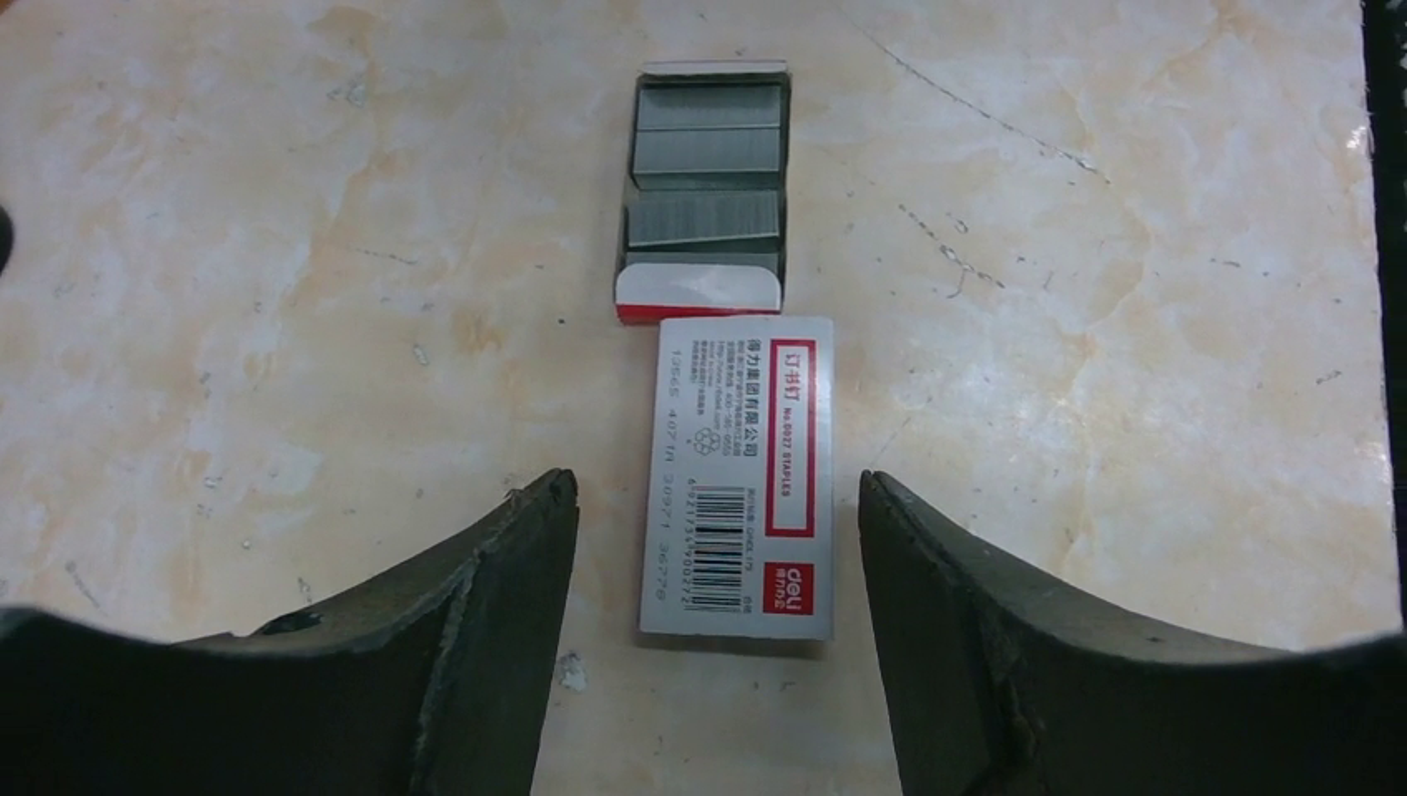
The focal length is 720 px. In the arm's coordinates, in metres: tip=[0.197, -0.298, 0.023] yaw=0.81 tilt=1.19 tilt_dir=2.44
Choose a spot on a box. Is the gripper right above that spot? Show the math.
Box: at (740, 518)
Where the gripper would land: (715, 491)
Gap right in the picture ≈ 0.006 m
Gap up in the picture ≈ -0.006 m
Picture right, in the arm's axes = (cos(yaw), sin(yaw)) = (cos(0.81), sin(0.81)) = (0.689, 0.724)
Picture up, in the arm's axes = (-sin(yaw), cos(yaw)) = (-0.724, 0.689)
Move = gap right × picture right + gap up × picture up = 0.006 × (0.689, 0.724) + (-0.006) × (-0.724, 0.689) = (0.008, 0.000) m
New position = tip + move = (0.197, -0.298) + (0.008, 0.000) = (0.205, -0.298) m
Length of the move = √(0.008² + 0.000²) = 0.008 m
Lined up (within 0.02 m)? 0.008 < 0.02, so yes
